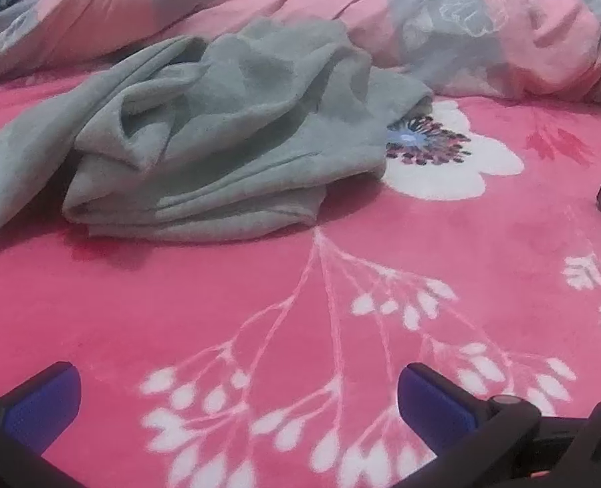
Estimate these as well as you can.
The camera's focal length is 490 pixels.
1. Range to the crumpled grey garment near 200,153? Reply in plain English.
The z-distance from the camera to the crumpled grey garment near 200,153 is 31.2 cm.
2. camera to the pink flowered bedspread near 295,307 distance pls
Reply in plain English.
The distance between the lens and the pink flowered bedspread near 295,307 is 27.3 cm.
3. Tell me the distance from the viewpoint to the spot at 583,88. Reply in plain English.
From where the picture was taken, the spot at 583,88 is about 65.0 cm away.
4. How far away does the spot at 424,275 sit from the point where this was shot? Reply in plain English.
From the viewpoint of this photo, the spot at 424,275 is 30.4 cm away.
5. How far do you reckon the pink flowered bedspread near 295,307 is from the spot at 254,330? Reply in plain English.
A string stretched from the pink flowered bedspread near 295,307 to the spot at 254,330 would measure 2.9 cm.
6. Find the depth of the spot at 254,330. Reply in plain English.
The distance from the camera to the spot at 254,330 comes out to 25.5 cm.
